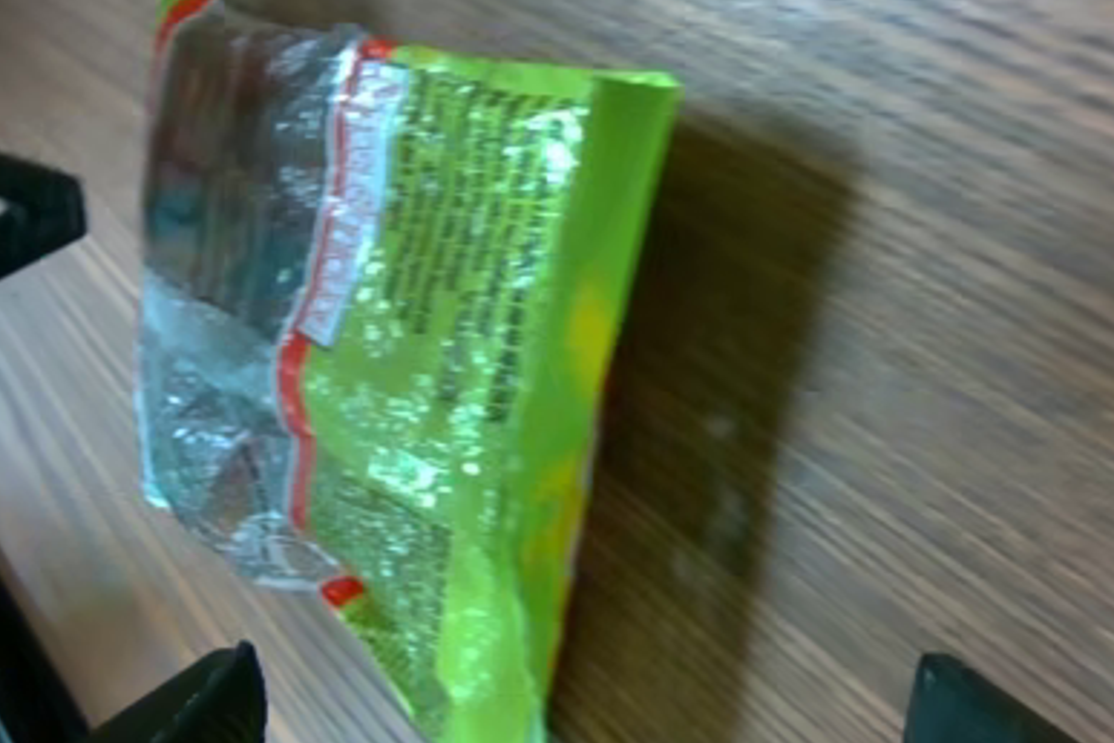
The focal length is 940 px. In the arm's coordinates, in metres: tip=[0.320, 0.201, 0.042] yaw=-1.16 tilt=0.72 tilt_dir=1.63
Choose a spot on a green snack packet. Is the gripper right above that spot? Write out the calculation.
Green snack packet: pixel (398, 188)
Spot straight below the gripper: (824, 539)
Offset right in the image ≈ -0.060 m
Offset up in the image ≈ 0.049 m
Image right, in the arm's axes = (cos(yaw), sin(yaw)) = (cos(-1.16), sin(-1.16)) = (0.399, -0.917)
Image up, in the arm's axes = (-sin(yaw), cos(yaw)) = (0.917, 0.399)
Move = offset right × image right + offset up × image up = -0.060 × (0.399, -0.917) + 0.049 × (0.917, 0.399) = (0.021, 0.075) m
Goal = tip + move = (0.320, 0.201) + (0.021, 0.075) = (0.341, 0.276) m
Length of the move = √(0.021² + 0.075²) = 0.078 m
Lined up (within 0.02 m)? 0.078 ≥ 0.02, so no
